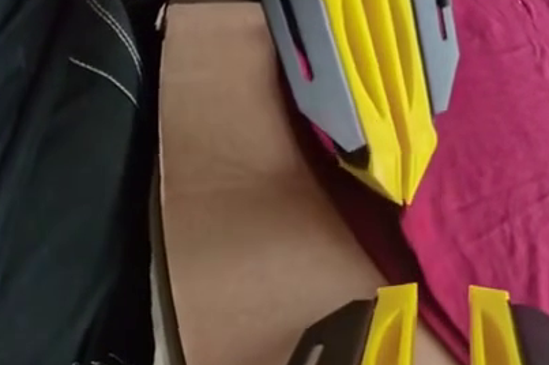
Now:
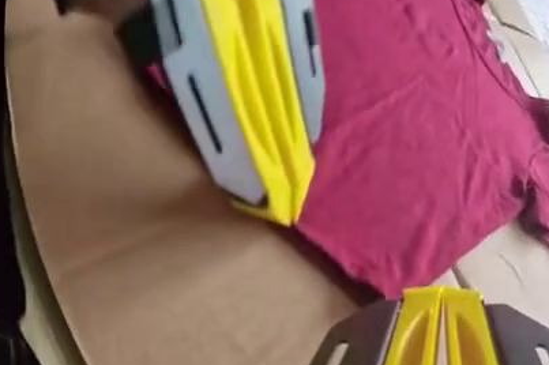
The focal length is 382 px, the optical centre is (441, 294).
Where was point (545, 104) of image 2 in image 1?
out of view
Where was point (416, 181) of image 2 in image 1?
out of view
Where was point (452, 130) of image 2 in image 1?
out of view
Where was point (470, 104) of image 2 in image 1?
out of view
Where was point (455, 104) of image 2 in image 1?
out of view
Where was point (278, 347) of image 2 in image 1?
out of view
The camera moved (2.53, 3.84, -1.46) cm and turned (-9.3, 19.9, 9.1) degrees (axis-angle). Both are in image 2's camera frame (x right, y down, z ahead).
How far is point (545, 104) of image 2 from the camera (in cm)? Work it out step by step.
Same point in image 1: out of view, so can't triangulate
Depth ~ 72.8 cm
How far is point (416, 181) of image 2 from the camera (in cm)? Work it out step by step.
Same point in image 1: out of view, so can't triangulate
Depth ~ 38.6 cm
